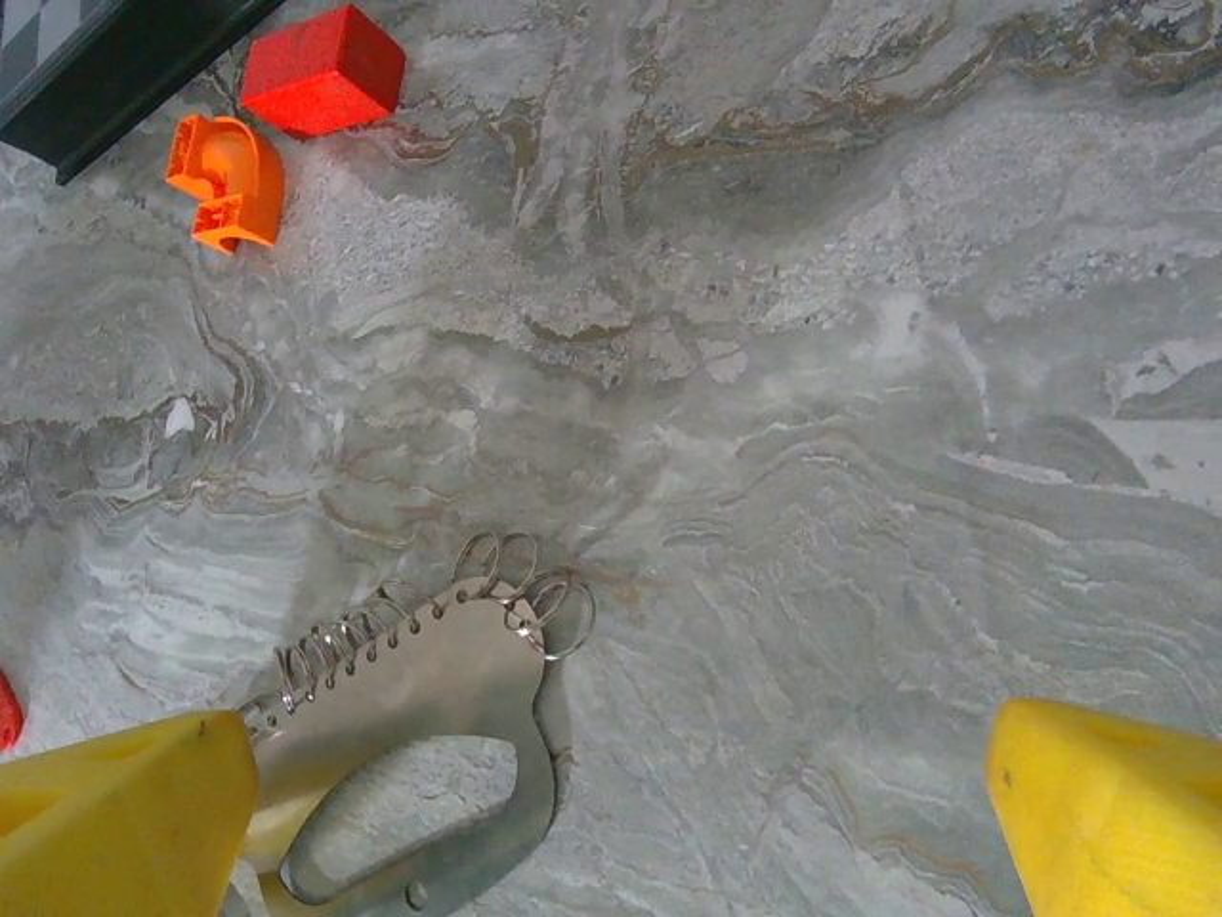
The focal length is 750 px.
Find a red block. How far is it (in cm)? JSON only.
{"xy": [325, 75], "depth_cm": 27.7}
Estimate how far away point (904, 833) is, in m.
0.163
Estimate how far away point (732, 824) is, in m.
0.182
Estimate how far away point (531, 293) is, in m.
0.245
